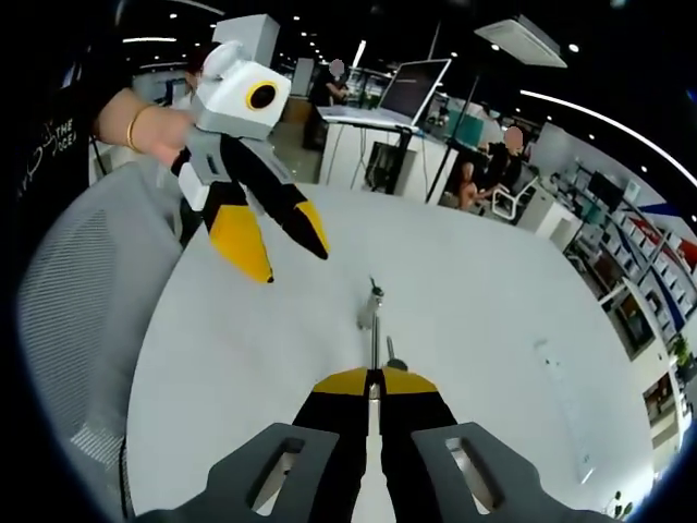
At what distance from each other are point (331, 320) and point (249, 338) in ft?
0.323

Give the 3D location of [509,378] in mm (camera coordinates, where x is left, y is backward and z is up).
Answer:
(-207, -252, -158)

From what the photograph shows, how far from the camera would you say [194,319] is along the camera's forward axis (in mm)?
214

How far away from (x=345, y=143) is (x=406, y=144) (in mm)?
1157

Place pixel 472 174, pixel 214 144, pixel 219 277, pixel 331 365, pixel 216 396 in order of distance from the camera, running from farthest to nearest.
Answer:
pixel 472 174
pixel 219 277
pixel 331 365
pixel 216 396
pixel 214 144

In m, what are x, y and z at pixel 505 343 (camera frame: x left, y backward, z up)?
(-0.225, -0.300, -0.121)

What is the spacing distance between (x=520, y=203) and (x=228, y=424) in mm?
3824

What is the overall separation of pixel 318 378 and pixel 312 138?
3663mm

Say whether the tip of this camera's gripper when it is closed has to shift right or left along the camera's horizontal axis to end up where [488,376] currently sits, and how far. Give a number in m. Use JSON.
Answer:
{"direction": "right", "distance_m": 0.163}

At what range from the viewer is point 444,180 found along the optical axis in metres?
2.016

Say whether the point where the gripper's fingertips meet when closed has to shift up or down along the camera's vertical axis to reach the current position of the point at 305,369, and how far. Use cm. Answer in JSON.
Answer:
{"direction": "down", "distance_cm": 4.4}

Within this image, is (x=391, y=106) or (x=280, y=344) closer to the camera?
(x=280, y=344)

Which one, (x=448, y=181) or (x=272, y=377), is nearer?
(x=272, y=377)

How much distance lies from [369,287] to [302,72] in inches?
190.45

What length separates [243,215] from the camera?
0.114 m

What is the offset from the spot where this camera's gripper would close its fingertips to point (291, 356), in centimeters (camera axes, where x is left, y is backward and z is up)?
(7.9, -9.6, -3.3)

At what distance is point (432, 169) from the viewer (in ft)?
6.327

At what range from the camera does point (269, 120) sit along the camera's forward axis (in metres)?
0.160

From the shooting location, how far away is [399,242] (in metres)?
0.427

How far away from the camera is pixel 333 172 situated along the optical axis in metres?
1.892

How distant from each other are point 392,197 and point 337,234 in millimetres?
248

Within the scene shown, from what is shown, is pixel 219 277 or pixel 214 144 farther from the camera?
pixel 219 277

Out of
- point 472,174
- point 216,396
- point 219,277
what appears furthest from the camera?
point 472,174

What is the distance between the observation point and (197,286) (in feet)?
0.810

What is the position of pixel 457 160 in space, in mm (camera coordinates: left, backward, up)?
(-928, -1964, 1037)

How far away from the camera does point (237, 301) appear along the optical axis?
0.826 feet

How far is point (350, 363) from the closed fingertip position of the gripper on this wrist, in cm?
11.7
